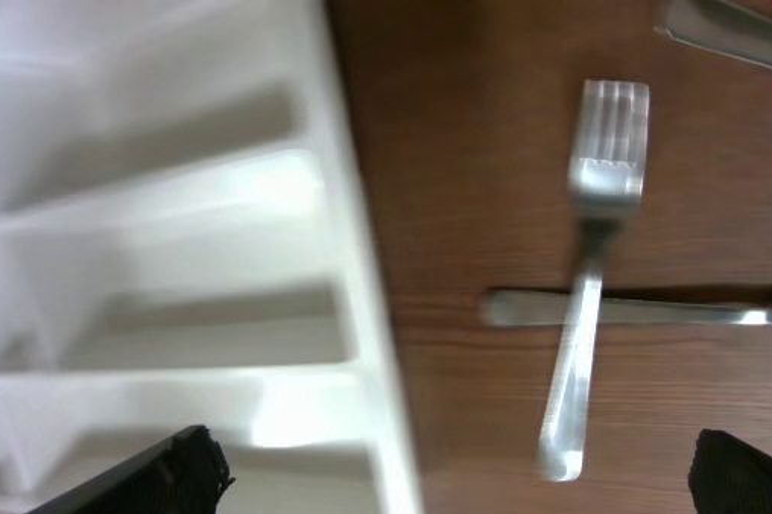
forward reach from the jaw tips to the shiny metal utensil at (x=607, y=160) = 14.9 centimeters.
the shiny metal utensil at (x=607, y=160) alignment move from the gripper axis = Right: 6.8 centimeters, up: 2.5 centimeters.
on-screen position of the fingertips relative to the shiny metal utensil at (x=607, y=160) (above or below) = Below.
